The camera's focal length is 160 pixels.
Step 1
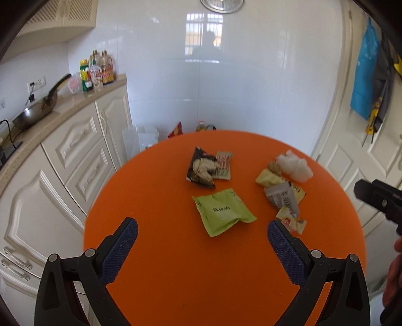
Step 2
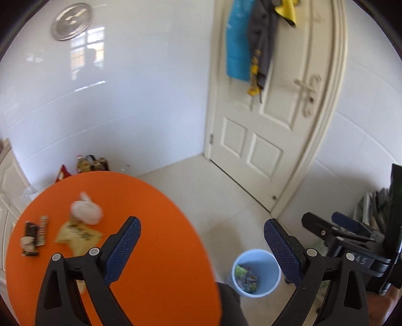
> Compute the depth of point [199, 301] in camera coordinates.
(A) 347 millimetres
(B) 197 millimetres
B
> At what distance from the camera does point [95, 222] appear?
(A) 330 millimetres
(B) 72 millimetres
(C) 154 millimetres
A
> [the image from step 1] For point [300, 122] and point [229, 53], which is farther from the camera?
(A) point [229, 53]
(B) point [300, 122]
B
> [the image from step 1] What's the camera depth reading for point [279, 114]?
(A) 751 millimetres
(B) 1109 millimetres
B
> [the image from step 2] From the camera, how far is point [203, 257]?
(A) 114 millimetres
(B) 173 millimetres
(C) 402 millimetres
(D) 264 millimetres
D
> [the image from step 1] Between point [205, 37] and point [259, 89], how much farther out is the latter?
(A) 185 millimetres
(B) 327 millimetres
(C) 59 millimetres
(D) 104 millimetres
A
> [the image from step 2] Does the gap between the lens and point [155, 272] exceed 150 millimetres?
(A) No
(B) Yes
B
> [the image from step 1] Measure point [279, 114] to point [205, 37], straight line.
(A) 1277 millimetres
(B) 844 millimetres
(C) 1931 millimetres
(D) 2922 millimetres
B
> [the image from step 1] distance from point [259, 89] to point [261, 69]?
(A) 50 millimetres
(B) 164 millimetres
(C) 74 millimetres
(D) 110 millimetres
B
